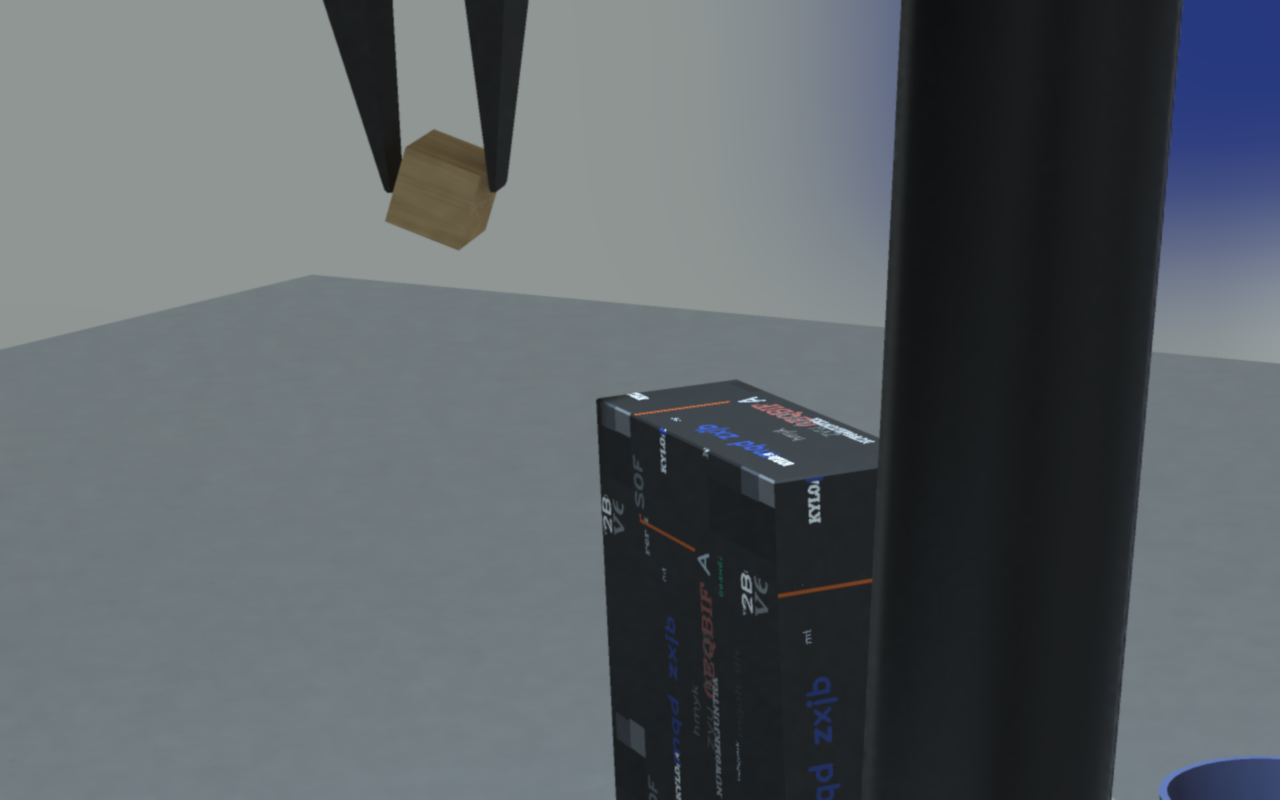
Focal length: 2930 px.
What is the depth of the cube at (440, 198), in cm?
116.6
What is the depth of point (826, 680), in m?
1.069
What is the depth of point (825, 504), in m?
1.055
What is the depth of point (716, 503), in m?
1.095
